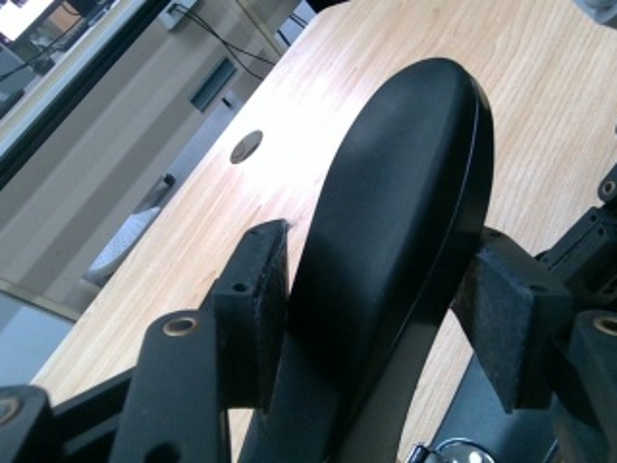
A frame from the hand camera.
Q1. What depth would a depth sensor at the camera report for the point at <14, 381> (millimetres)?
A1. About 1280 millimetres

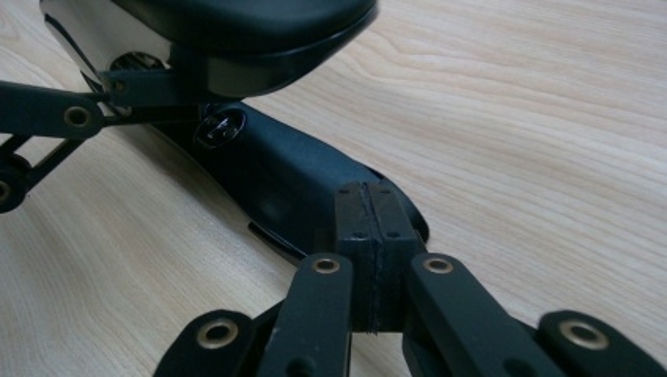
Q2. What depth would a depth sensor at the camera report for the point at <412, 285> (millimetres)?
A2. About 62 millimetres

